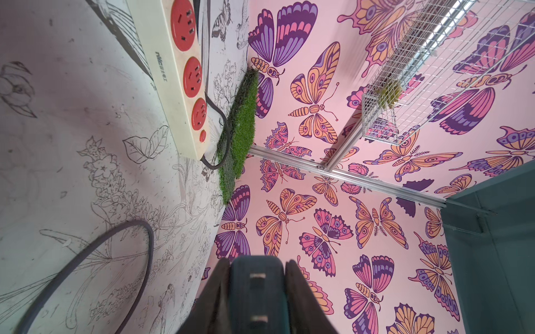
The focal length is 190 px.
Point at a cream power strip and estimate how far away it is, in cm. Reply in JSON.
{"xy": [164, 19], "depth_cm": 13.7}
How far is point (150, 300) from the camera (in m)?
0.294
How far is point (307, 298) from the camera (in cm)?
6.3
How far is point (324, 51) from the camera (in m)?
0.494
